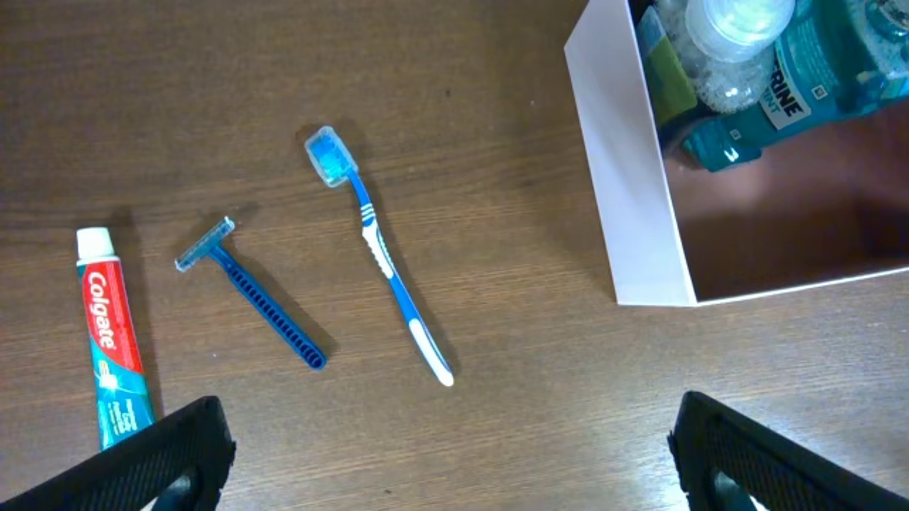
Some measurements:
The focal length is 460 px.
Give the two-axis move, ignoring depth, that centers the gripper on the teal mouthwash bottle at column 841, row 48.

right: 17.5 cm, up: 6.6 cm

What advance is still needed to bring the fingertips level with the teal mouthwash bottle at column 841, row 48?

15.6 cm

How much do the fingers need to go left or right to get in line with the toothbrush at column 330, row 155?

left: 8.3 cm

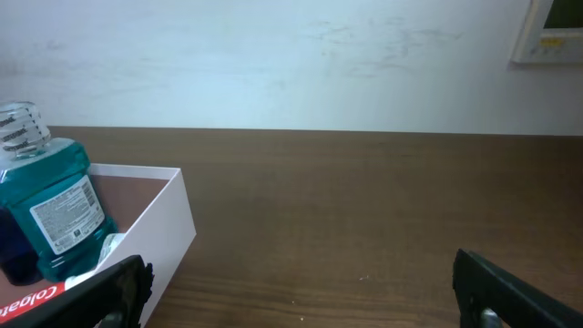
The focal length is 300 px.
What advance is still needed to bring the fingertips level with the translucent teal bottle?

15.1 cm

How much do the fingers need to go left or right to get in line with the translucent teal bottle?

left: 21.4 cm

